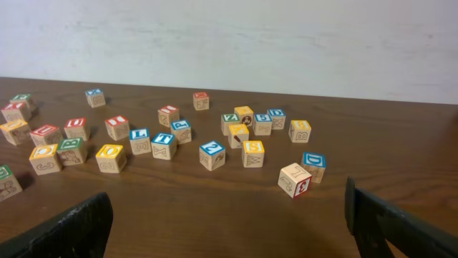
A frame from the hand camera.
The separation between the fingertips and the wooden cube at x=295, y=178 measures 22.9 centimetres.
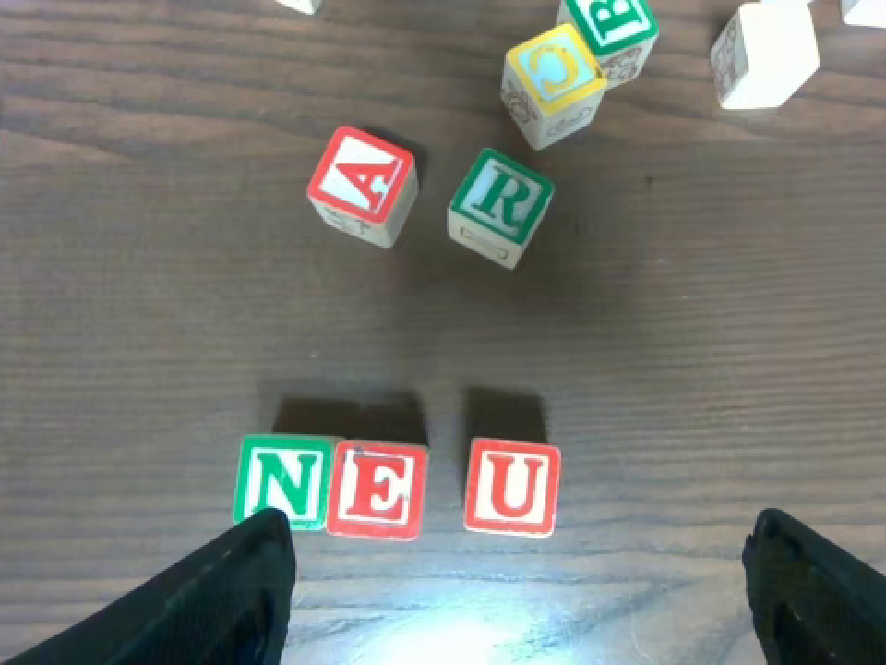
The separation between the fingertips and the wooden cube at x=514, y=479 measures 10.8 centimetres.
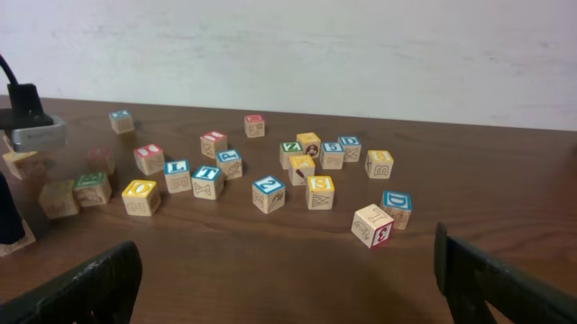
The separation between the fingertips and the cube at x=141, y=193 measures 28.3 centimetres.
